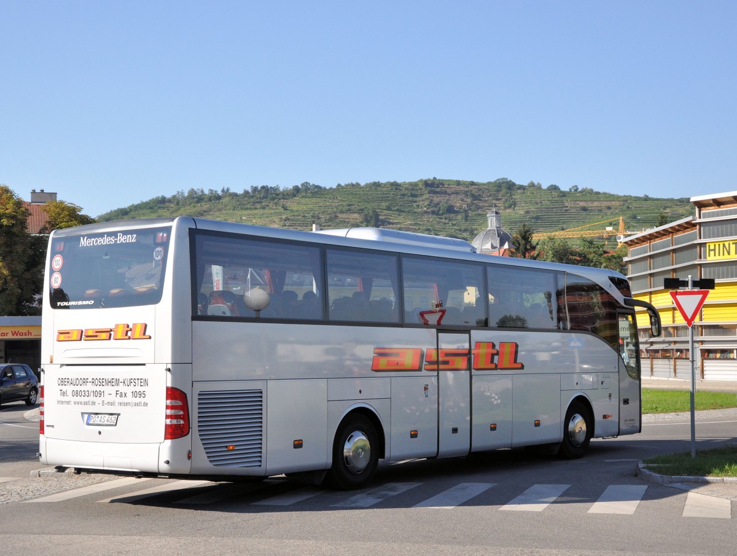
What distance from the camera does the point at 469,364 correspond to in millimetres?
14047

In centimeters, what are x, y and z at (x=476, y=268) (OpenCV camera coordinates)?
(168, -15, 1438)

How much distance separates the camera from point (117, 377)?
33.6 feet

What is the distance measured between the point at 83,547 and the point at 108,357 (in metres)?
2.72

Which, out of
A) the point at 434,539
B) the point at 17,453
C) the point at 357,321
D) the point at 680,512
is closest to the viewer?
the point at 434,539

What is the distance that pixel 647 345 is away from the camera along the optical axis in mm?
60281

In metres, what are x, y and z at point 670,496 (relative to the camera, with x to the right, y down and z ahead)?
(3.64, 2.63, 11.16)

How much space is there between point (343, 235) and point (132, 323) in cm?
381

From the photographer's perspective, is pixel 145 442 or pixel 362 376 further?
pixel 362 376

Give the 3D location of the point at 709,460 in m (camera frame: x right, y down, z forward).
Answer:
(4.90, 2.62, 13.33)

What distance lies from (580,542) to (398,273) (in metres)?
5.33

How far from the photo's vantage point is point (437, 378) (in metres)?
13.4

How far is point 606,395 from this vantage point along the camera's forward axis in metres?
17.4

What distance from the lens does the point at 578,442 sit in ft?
54.1

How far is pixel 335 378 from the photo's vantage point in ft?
38.5

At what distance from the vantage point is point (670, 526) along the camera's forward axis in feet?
30.2

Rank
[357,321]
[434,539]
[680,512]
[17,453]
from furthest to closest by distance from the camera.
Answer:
1. [17,453]
2. [357,321]
3. [680,512]
4. [434,539]

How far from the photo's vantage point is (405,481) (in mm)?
13008

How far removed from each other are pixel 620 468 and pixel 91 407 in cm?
813

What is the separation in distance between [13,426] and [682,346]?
132ft

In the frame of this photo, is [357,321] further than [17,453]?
No

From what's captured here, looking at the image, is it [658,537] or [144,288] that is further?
[144,288]

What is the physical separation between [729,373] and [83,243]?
45992 millimetres
